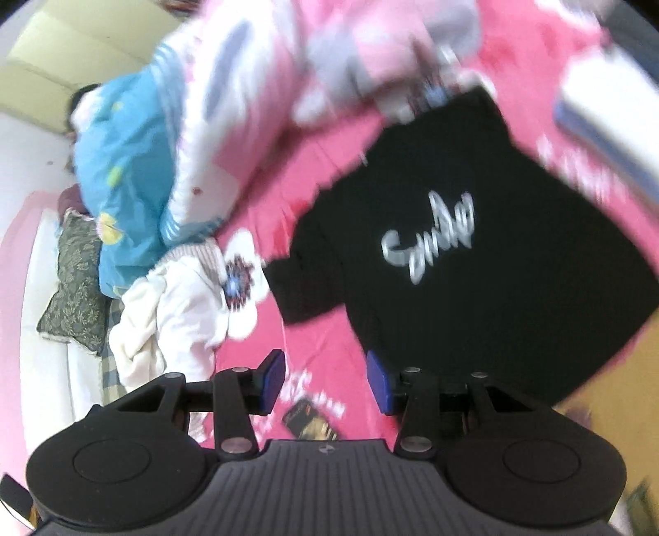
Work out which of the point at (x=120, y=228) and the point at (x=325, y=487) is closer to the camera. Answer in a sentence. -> From the camera's viewpoint, the closer of the point at (x=120, y=228) and the point at (x=325, y=487) is the point at (x=325, y=487).
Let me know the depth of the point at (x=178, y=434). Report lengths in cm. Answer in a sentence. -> The camera's distance to the point at (x=178, y=434) comes out to 5.6 centimetres.
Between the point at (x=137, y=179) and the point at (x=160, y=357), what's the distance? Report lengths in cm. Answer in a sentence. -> Between the point at (x=137, y=179) and the point at (x=160, y=357), the distance is 43.7 centimetres.
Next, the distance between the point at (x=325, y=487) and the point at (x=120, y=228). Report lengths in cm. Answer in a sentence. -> The segment joining the point at (x=325, y=487) and the point at (x=120, y=228) has a length of 81.9 centimetres.
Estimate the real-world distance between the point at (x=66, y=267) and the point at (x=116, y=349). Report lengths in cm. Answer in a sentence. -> The estimated distance from the point at (x=116, y=349) to the point at (x=66, y=267) is 57.8 centimetres.
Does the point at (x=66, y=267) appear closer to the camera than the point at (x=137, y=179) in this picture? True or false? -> False.
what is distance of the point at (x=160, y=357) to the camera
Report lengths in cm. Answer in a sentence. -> Judging by eye, the point at (x=160, y=357) is 61.4 centimetres from the camera.
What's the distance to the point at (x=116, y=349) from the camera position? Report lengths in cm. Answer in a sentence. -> The point at (x=116, y=349) lies at roughly 58.3 centimetres from the camera.
